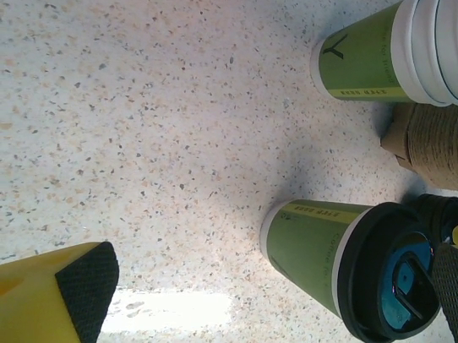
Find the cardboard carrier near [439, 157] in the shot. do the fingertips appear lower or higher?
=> In the shot, the fingertips appear lower than the cardboard carrier near [439, 157].
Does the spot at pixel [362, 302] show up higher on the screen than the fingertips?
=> No.
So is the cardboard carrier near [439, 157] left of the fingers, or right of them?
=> My answer: right.
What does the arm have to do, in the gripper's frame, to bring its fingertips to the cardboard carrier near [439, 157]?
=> You'd move 15.4 cm right, 8.1 cm down and 20.1 cm forward.
